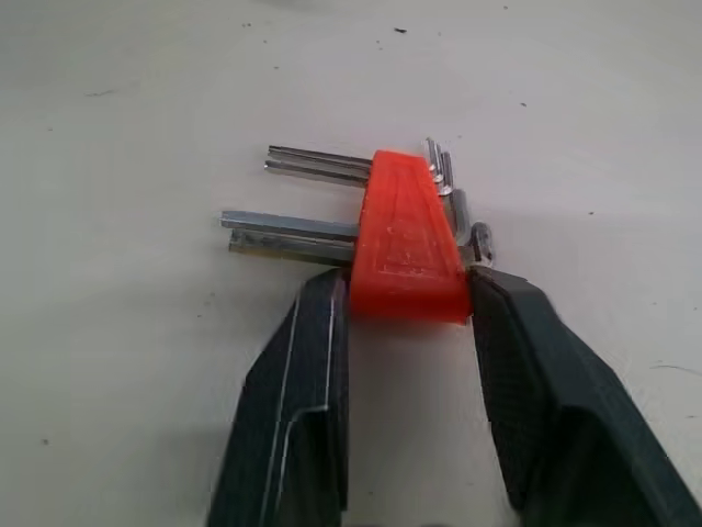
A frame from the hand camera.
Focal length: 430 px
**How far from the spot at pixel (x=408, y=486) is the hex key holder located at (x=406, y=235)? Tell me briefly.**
I'd say 0.053 meters.

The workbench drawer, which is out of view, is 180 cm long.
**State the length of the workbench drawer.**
180 cm

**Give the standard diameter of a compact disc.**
12 cm

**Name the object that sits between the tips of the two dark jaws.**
It is a set of metal hex keys in an orange-red plastic holder.

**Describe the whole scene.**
Two black gripper fingers reach in from the bottom of the view towards a set of silver hex keys in a bright orange-red holder. The set rests on a pale, plain surface scattered with a few small dark specks.

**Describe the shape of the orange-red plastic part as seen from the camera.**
It looks like a tapered block, roughly a trapezoid that is narrower at the far end.

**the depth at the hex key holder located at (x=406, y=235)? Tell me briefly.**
0.102 meters or so.

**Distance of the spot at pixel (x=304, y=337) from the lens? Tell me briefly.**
Approximately 0.072 meters.

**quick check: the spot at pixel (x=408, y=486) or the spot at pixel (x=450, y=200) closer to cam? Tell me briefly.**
The spot at pixel (x=408, y=486) is nearer the lens.

